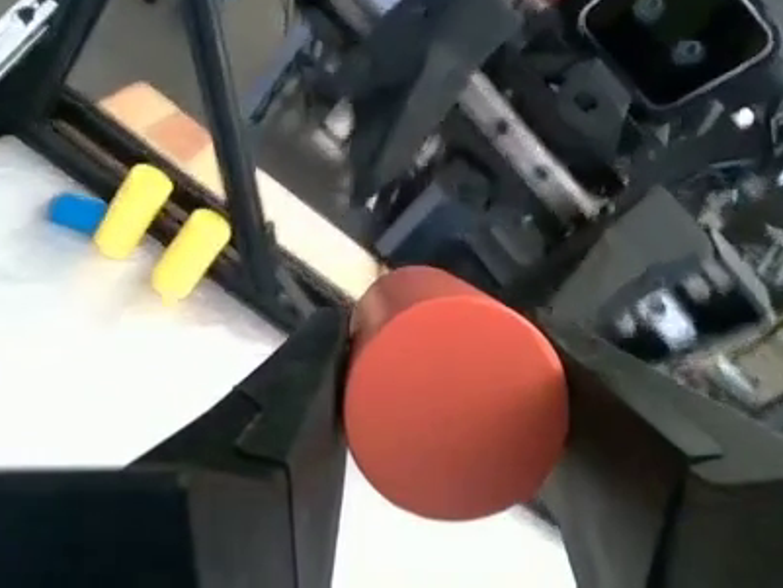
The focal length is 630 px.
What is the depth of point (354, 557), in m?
0.390
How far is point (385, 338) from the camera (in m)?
0.080
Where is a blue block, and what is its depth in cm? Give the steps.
Pixel: (77, 210)
Opposite edges: (49, 201), (102, 220)
Apparent size = √((102 − 49)² + (220 − 201)²) = 56 px
Real size ≈ 3.6 cm
Distance = focal length × real size / apparent size = 630 × 3.6 / 56 = 40.5 cm
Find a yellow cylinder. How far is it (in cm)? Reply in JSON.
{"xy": [141, 196], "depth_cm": 41.7}
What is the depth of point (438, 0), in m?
0.178
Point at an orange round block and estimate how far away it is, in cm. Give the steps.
Pixel: (457, 391)
Opposite edges: (346, 393), (567, 393)
Apparent size = 567 − 346 = 221 px
Real size ≈ 2.9 cm
Distance = focal length × real size / apparent size = 630 × 2.9 / 221 = 8.3 cm
